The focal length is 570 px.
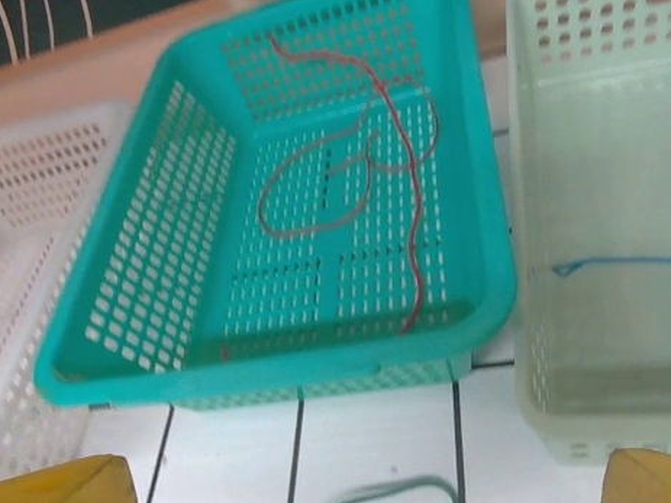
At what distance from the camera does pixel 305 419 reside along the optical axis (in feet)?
1.172

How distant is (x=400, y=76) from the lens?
504mm

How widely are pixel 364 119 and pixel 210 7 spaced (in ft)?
0.584

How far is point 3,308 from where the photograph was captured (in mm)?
540

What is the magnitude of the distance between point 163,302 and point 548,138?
30.4 centimetres

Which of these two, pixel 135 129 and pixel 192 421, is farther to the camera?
pixel 135 129

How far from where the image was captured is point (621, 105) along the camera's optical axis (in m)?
0.417

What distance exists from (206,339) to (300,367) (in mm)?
183

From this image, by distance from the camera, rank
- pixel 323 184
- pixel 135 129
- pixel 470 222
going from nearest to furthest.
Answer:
pixel 470 222 < pixel 135 129 < pixel 323 184

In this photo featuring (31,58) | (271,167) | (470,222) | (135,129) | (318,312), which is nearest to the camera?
(470,222)

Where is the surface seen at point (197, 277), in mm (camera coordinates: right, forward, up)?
(-105, 443, -20)

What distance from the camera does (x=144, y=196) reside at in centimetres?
41.9

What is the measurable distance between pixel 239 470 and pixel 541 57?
0.372 meters

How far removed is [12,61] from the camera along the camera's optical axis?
0.602 m

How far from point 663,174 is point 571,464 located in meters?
0.204

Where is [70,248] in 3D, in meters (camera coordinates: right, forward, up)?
(-0.174, 0.380, 0.002)

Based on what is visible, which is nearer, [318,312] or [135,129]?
[318,312]

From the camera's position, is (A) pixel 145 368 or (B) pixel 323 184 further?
(B) pixel 323 184

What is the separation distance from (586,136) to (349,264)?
0.195 m

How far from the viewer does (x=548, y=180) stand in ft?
1.310

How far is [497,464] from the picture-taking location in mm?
299

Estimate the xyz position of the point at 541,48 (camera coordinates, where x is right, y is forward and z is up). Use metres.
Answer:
(0.158, 0.438, 0.156)

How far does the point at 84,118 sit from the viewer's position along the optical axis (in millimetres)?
496
